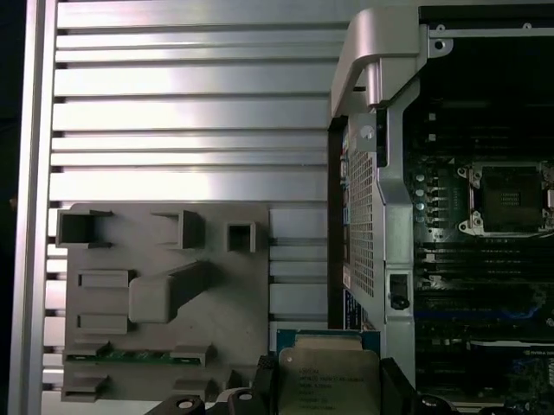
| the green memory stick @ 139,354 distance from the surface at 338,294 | 20.8 centimetres |
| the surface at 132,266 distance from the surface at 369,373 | 30.2 centimetres |
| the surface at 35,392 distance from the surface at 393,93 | 45.1 centimetres |
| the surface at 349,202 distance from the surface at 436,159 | 10.5 centimetres |
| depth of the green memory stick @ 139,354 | 34.3 centimetres |
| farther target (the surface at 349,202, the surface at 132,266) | the surface at 132,266 |
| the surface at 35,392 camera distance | 36.4 centimetres |
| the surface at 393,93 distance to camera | 20.0 centimetres |
